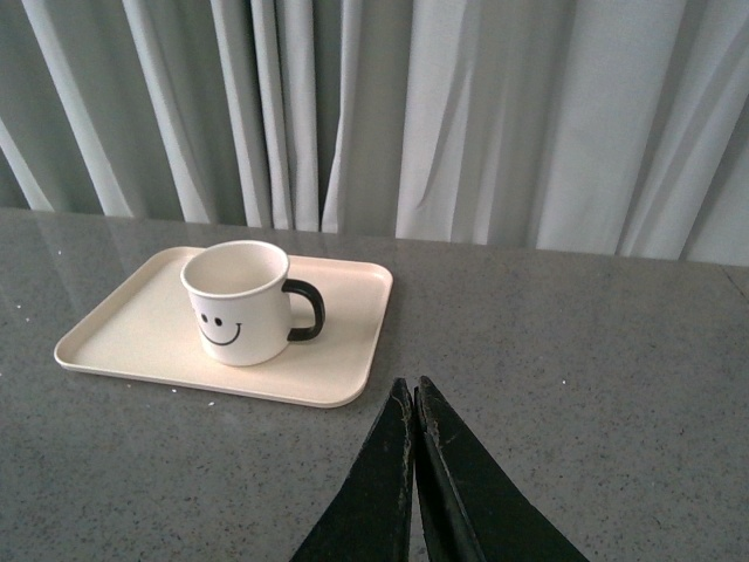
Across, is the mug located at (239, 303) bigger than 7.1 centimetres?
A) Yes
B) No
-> A
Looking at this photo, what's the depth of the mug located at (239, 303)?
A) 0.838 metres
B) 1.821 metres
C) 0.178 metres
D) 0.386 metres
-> D
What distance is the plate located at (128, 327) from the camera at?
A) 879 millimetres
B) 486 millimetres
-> B
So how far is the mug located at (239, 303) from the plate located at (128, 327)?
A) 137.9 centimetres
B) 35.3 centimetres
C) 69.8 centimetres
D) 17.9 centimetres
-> D
